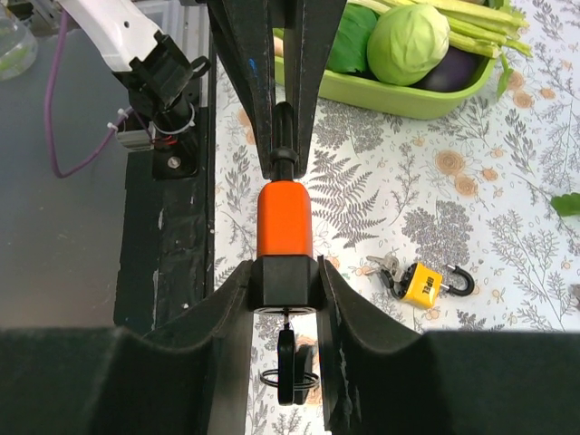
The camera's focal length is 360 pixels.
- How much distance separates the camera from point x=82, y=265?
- 19.2in.
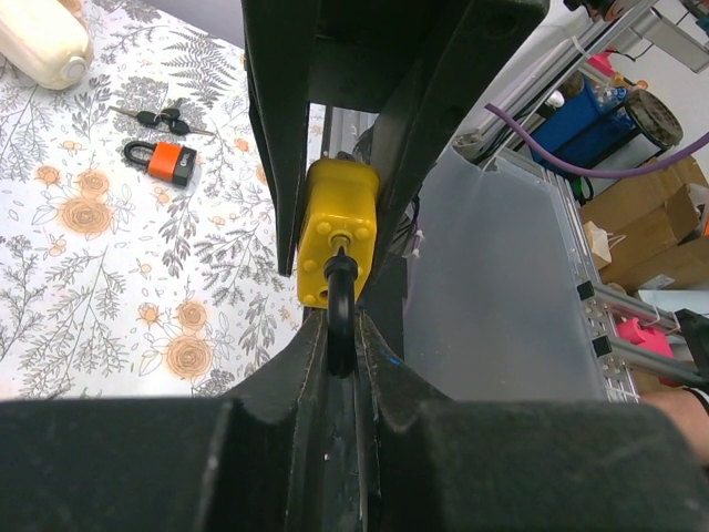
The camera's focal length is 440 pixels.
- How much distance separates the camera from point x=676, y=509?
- 1.1in.
